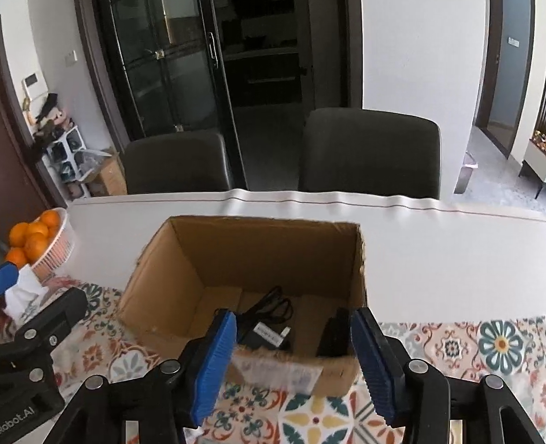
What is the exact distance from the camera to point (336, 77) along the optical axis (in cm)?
131.7

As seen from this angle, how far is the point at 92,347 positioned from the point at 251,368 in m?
0.342

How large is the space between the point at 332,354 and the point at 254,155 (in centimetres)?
213.1

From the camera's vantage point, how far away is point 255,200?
1.927 feet

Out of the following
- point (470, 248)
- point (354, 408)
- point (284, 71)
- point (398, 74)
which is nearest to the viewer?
point (354, 408)

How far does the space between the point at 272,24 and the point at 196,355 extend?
131.98 inches

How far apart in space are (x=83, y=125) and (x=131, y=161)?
1339 mm

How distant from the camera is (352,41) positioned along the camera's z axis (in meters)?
0.982

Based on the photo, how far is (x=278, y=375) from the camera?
0.215 m

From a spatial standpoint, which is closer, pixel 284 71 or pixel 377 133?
pixel 377 133

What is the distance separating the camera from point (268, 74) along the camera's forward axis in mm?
2910

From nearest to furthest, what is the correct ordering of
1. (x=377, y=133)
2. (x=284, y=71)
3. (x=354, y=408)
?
(x=354, y=408) → (x=377, y=133) → (x=284, y=71)

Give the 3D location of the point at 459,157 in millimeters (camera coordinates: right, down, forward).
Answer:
(1026, -386, 1226)

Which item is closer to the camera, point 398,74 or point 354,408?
point 354,408

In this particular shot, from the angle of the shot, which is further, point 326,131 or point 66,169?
point 66,169

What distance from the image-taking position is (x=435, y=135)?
0.594 meters

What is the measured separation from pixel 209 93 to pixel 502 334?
1641mm

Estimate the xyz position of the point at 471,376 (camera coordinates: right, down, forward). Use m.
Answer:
(0.263, 0.201, 0.245)

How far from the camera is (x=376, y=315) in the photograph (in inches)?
13.75

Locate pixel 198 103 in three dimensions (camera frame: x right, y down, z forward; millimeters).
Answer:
(-456, -716, 1488)

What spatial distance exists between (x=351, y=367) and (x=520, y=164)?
287.7cm

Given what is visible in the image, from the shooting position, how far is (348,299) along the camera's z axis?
1.080 feet

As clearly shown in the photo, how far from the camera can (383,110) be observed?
1176 millimetres
